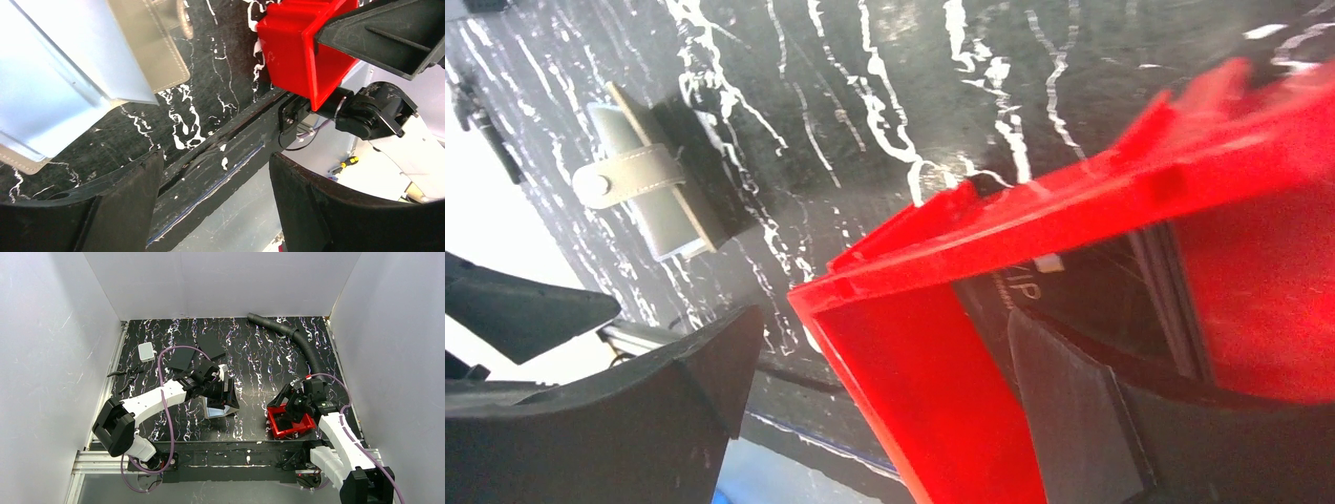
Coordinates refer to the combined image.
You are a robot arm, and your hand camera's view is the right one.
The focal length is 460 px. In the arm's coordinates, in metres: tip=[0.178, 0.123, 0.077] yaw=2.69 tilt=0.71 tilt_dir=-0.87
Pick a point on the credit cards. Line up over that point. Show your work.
Credit cards: pixel (1075, 287)
Where the gripper would land: (982, 229)
Error right in the picture ≈ 0.046 m
Error up in the picture ≈ 0.002 m
Picture right, in the arm's axes = (cos(yaw), sin(yaw)) = (cos(2.69), sin(2.69)) = (-0.900, 0.436)
Picture up, in the arm's axes = (-sin(yaw), cos(yaw)) = (-0.436, -0.900)
Move = error right * picture right + error up * picture up = 0.046 * (-0.900, 0.436) + 0.002 * (-0.436, -0.900) = (-0.042, 0.018) m
Target = tip + move = (0.178, 0.123) + (-0.042, 0.018) = (0.136, 0.141) m
Length of the move = sqrt((-0.042)^2 + 0.018^2) = 0.046 m
Lined up already (within 0.02 m)? 0.046 >= 0.02, so no
